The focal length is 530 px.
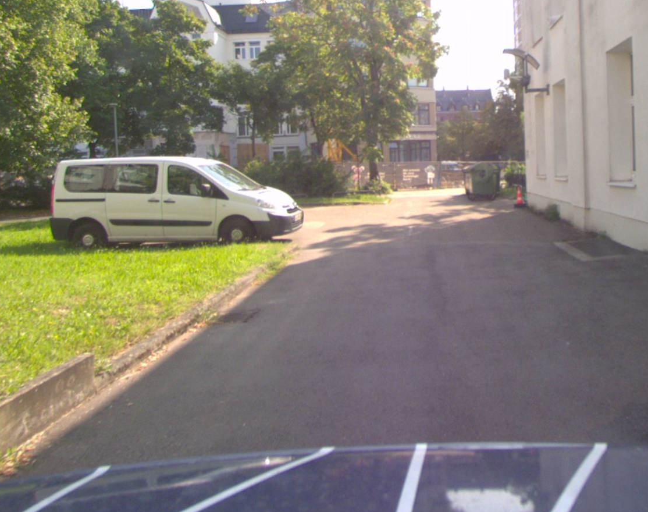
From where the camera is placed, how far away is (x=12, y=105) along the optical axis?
18.2 metres

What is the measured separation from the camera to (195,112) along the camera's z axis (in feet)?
85.8

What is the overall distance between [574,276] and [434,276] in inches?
73.3

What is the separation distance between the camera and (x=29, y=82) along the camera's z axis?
16.5 m

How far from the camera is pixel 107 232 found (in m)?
11.4

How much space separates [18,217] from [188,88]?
9964mm

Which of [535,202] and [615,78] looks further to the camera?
[535,202]

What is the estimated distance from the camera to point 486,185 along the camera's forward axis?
1897cm

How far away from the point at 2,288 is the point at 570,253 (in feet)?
24.9

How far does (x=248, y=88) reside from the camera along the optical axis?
25.3m

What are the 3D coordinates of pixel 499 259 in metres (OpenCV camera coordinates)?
(2.75, 0.06, 7.83)

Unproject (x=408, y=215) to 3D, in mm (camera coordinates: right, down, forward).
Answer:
(2786, -1280, 16323)

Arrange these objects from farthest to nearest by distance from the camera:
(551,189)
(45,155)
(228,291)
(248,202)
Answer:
(45,155) > (551,189) > (248,202) > (228,291)

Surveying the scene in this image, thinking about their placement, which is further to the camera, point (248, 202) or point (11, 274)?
point (248, 202)

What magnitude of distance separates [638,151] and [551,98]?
4.20m

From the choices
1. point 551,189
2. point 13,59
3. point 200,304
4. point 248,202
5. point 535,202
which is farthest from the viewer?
point 13,59

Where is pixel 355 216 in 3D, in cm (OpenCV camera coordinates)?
(116, -131, 1697)

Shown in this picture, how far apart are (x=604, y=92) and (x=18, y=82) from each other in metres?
15.7

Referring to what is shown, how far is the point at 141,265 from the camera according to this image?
30.6ft

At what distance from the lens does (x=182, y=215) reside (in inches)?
430

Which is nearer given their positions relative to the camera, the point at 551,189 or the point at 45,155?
the point at 551,189

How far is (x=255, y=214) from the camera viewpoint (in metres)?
10.6

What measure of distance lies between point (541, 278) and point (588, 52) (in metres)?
5.19
